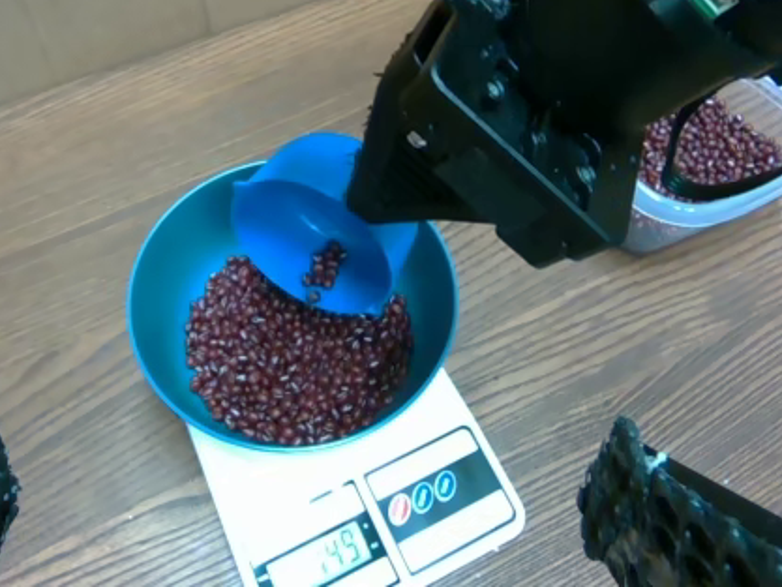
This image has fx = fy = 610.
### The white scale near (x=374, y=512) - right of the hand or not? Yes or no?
Yes.

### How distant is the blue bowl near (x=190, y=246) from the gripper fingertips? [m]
0.275 m.

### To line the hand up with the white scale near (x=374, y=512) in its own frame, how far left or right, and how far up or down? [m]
Right 0.035 m, then down 0.200 m.

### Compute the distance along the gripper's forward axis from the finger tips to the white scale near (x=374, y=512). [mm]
163 mm.

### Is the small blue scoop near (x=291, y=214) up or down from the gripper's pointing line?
Down.

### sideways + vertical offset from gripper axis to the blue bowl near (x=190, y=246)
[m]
Left 0.071 m, then down 0.083 m.

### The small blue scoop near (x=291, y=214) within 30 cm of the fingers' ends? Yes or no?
Yes.

